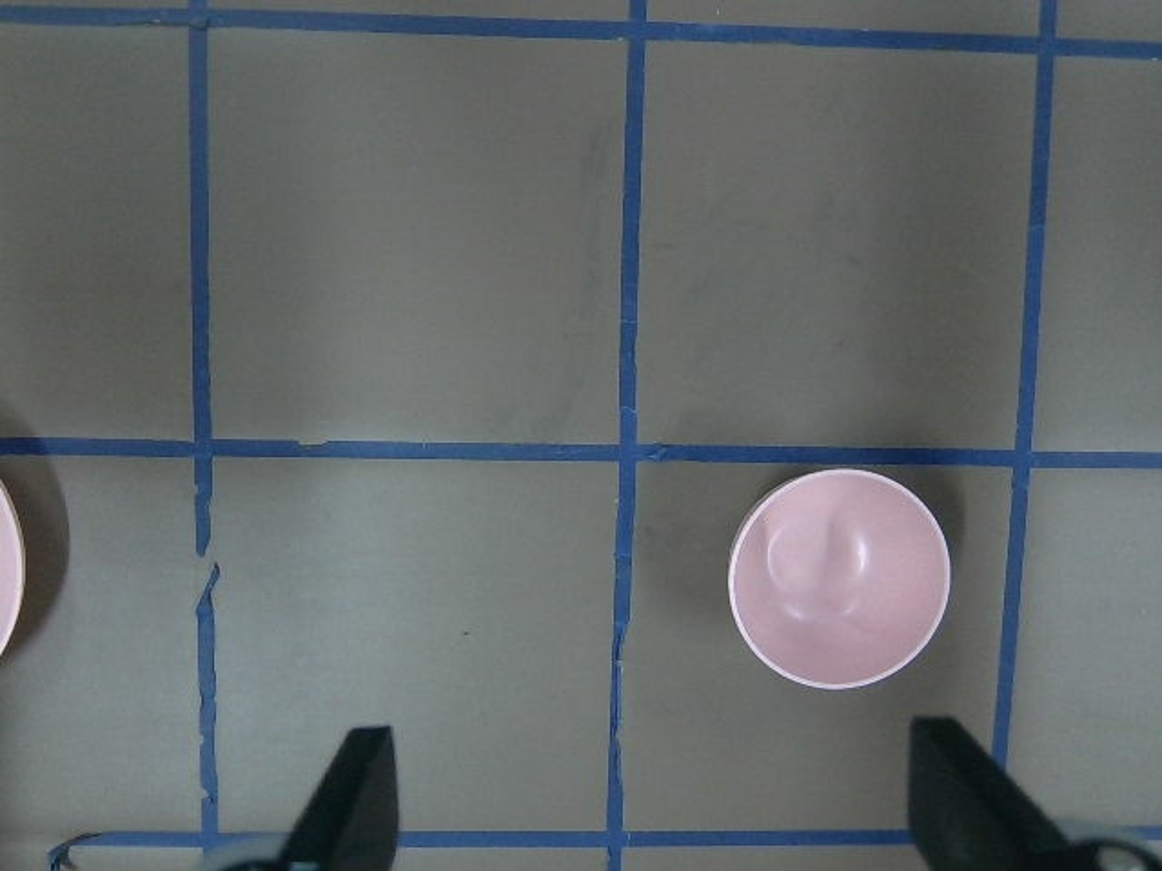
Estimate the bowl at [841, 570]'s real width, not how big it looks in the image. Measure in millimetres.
118 mm
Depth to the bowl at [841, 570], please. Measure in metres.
0.499 m
